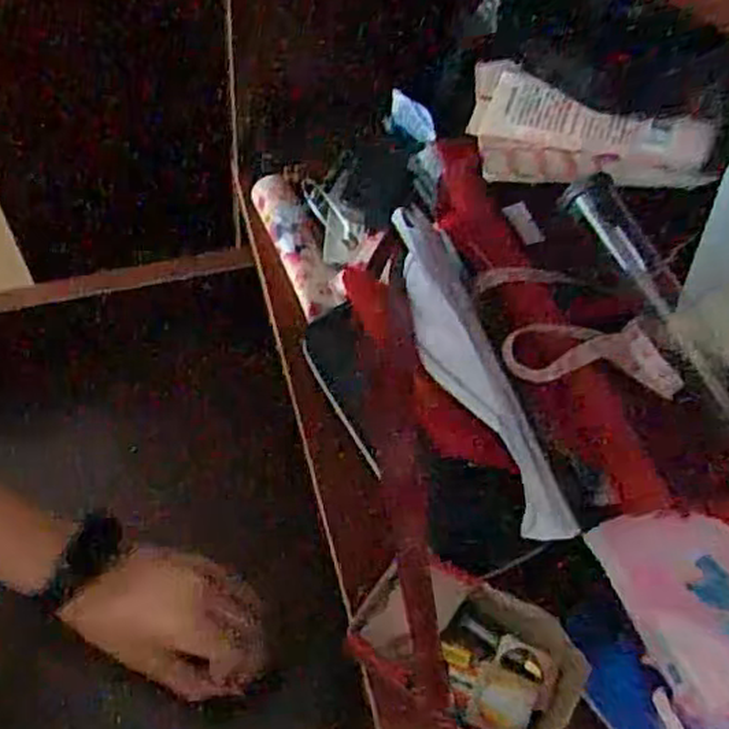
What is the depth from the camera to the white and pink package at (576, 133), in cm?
36.5
